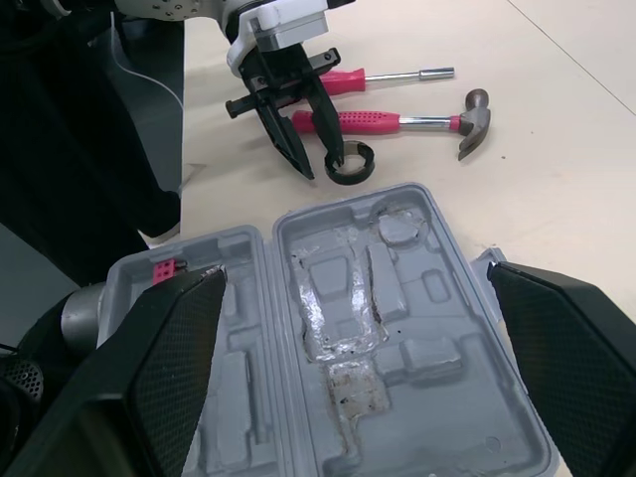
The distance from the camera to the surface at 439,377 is 8.8 inches.
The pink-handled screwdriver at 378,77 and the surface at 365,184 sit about 5.6 inches from each other.
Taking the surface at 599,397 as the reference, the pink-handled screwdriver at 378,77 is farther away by 13.3 inches.
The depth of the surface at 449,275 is 10.1 inches.
